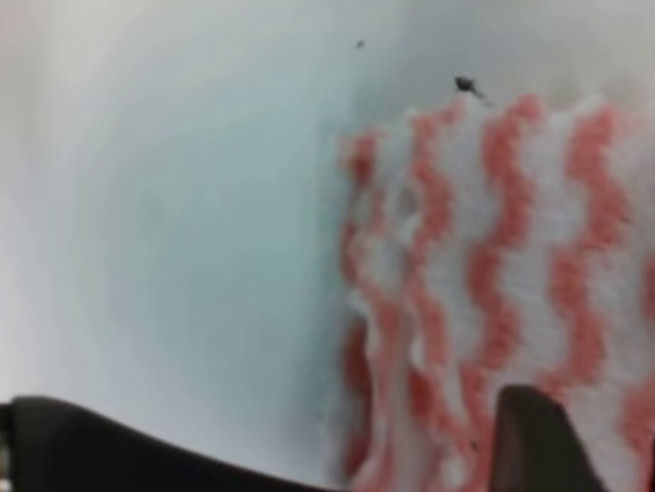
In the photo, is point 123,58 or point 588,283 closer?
point 588,283

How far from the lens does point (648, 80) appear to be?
14.5 cm

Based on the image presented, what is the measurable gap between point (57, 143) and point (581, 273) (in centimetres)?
11.6

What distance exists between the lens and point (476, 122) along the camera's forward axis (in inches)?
5.92

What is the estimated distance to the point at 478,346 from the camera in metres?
0.146

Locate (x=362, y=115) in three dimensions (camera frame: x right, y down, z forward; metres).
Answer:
(0.007, -0.025, 0.161)

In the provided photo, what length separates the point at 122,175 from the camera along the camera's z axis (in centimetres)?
17.9

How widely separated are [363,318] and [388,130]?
37mm

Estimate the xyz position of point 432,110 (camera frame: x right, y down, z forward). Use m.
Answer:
(0.020, -0.025, 0.156)

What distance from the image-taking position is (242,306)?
171mm

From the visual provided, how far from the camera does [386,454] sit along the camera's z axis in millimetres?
155

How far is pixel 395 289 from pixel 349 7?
0.182ft

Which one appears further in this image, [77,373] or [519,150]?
[77,373]

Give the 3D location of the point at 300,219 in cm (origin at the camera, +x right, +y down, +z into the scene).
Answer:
(-0.5, -0.5, 16.6)

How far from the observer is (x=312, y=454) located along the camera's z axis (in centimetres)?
16.6

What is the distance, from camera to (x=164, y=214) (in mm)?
176

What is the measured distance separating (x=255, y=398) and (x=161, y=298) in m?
0.030

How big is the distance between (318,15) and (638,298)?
0.261 ft

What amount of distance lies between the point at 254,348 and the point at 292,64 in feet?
0.192

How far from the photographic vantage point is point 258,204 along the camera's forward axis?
0.169 metres
